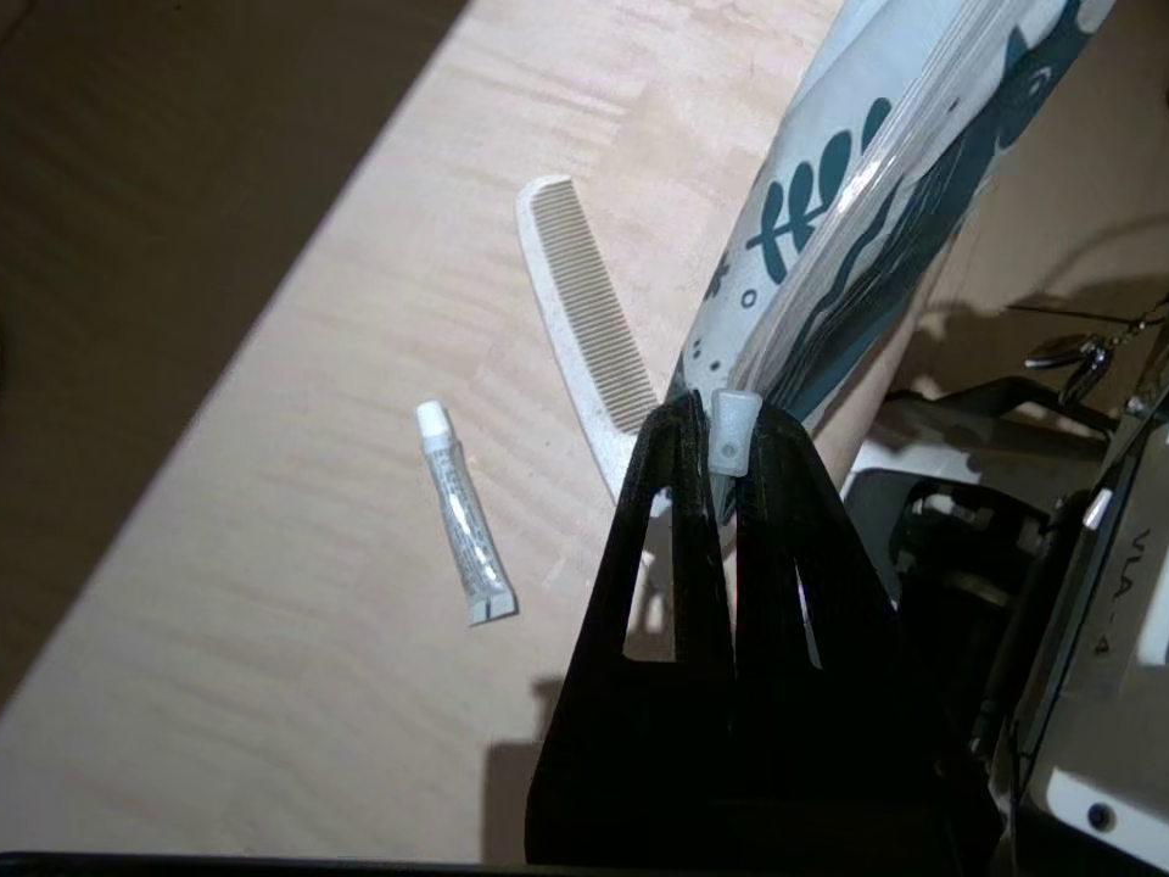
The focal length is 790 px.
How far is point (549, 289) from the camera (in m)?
0.274
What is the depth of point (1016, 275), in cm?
105.6
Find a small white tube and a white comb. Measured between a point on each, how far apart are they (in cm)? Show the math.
Small white tube: at (484, 580), depth ≈ 25.2 cm
White comb: at (614, 394), depth ≈ 26.8 cm
Offset across the image ≈ 7.3 cm
Depth offset = 26.8 − 25.2 = 1.6 cm
Distance = √(offset across the image² + depth offset²) = √(7.3² + 1.6²) = 7.5 cm
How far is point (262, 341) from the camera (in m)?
0.273
